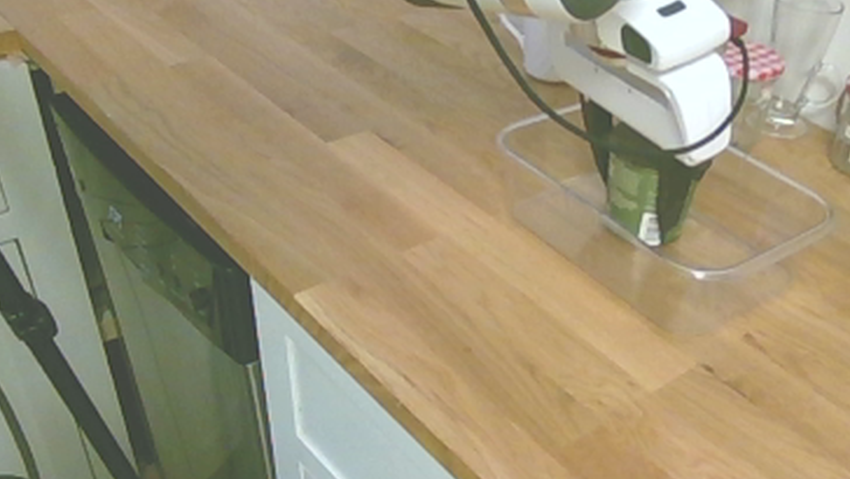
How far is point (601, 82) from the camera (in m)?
0.731
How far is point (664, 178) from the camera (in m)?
0.729
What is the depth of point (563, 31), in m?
0.749
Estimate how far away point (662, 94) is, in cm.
66.6
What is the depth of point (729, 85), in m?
0.647
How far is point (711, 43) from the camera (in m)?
0.626
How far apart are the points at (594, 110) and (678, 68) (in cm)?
15.6
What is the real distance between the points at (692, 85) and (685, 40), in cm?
3.1
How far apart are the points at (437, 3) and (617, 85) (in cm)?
16.6
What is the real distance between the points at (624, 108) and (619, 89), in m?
0.015
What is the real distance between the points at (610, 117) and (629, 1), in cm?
16.2
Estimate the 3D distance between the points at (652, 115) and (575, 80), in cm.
11.0
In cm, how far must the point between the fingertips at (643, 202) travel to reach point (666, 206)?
5.9
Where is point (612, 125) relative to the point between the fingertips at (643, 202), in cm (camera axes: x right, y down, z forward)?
-2.8, -6.6, -1.2
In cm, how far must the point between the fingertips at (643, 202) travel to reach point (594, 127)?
7.8
